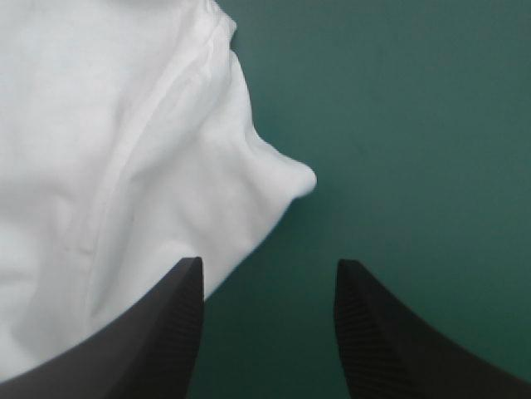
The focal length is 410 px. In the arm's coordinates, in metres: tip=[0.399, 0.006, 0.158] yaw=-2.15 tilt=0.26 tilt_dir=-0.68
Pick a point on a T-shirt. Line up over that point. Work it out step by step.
T-shirt: at (124, 159)
Going straight down, the gripper lands at: (263, 231)
Offset right in the picture ~ -0.064 m
Offset up in the picture ~ 0.034 m
Picture right, in the arm's axes = (cos(yaw), sin(yaw)) = (cos(-2.15), sin(-2.15)) = (-0.547, -0.837)
Picture up, in the arm's axes = (-sin(yaw), cos(yaw)) = (0.837, -0.547)
Move = offset right * picture right + offset up * picture up = -0.064 * (-0.547, -0.837) + 0.034 * (0.837, -0.547) = (0.063, 0.035) m
New position = tip + move = (0.399, 0.006) + (0.063, 0.035) = (0.462, 0.041) m
Distance to move = sqrt(0.063**2 + 0.035**2) = 0.072 m
Lined up before moving (within 0.02 m)? 0.072 >= 0.02, so no
